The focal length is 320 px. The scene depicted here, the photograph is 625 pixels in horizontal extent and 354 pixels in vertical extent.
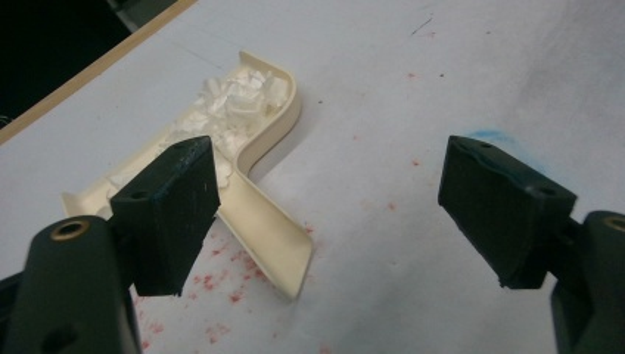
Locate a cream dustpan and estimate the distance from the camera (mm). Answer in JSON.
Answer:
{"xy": [267, 230], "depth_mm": 180}

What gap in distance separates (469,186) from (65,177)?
0.305 m

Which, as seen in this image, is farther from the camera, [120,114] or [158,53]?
[158,53]

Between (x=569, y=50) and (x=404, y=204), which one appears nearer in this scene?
(x=404, y=204)

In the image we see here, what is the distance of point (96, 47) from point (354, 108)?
1.700m

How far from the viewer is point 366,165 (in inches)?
7.26

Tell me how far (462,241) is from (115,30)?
5.745ft

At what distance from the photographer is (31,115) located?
1.284ft

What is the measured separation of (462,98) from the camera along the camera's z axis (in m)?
0.191

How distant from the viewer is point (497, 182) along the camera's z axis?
8.4 centimetres

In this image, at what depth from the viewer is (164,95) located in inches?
11.49

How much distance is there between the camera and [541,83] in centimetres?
18.0

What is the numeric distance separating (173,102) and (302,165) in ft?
0.509

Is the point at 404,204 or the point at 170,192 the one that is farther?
the point at 404,204

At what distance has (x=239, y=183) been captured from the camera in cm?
20.5

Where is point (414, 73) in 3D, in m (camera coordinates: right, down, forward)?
(0.068, -0.070, 0.214)

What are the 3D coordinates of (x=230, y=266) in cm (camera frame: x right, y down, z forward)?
(-4.5, 4.8, 17.4)

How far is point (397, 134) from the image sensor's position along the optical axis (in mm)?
190
